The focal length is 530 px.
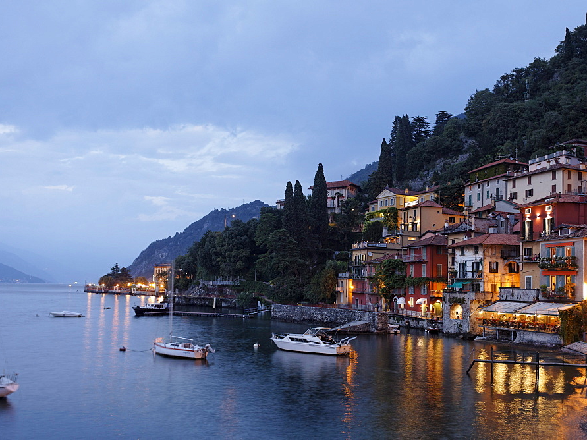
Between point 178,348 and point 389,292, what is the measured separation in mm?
38157

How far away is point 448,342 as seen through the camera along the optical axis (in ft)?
191

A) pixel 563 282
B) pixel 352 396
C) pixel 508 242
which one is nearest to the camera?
pixel 352 396

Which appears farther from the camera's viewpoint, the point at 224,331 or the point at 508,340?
the point at 224,331

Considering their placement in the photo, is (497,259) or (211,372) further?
(497,259)

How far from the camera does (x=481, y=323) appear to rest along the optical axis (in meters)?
60.5

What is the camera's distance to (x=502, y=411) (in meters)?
31.0

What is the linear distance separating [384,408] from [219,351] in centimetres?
2712

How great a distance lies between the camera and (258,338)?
65992mm

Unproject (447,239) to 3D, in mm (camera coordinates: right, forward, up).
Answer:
(21263, 73253, -2698)

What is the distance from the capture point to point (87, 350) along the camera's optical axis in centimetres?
5811

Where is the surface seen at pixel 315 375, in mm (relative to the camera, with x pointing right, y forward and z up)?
(1774, 43231, -12649)

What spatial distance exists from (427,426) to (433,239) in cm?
4692

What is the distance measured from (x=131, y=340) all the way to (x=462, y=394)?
4446cm

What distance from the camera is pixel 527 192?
74925 mm

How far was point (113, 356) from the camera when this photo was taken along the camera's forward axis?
53937 mm

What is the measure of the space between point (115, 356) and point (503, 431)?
39.3m

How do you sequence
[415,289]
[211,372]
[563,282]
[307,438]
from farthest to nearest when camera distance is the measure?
[415,289] > [563,282] > [211,372] > [307,438]

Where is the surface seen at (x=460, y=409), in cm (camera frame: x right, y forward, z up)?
(995, 3156, -1131)

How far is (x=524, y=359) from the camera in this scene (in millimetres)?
45735

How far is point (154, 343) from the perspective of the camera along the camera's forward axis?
54327mm

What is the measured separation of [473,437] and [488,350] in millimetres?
26303

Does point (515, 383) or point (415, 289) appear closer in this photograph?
point (515, 383)
